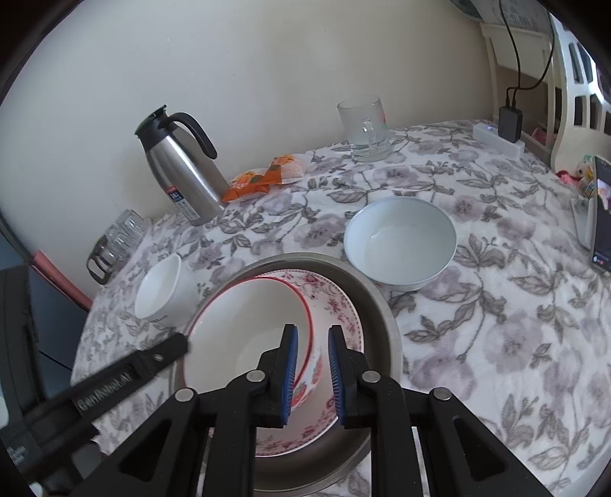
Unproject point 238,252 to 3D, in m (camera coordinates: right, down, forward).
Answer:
(-0.116, -0.027, 0.373)

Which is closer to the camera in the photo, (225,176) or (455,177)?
(455,177)

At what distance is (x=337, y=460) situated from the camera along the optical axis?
118 mm

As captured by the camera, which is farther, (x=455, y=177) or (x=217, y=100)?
(x=217, y=100)

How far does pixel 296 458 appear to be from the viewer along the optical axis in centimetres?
13.5

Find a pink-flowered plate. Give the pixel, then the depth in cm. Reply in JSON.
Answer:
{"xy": [340, 306], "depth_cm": 20.0}

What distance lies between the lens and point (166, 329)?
332 mm

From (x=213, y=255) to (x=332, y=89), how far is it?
44.5 centimetres

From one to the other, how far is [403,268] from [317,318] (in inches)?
4.09

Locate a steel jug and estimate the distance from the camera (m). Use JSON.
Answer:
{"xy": [183, 172], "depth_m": 0.396}

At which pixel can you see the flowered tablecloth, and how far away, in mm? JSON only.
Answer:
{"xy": [497, 325], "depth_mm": 173}

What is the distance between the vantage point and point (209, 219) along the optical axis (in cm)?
47.8

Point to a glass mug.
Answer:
(365, 130)

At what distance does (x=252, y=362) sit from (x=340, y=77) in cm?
56.5

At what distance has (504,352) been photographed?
0.156m

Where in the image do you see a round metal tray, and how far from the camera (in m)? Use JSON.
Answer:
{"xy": [378, 306], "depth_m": 0.174}

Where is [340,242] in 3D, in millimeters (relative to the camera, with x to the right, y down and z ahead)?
(40, -35, 309)

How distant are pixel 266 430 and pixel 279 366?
126 mm

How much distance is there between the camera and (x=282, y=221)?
0.376m

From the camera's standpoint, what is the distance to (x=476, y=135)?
1.110ft

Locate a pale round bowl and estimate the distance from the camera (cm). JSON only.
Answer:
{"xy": [401, 241], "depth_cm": 24.6}

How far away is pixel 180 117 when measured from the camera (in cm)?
31.6

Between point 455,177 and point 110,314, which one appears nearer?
point 455,177
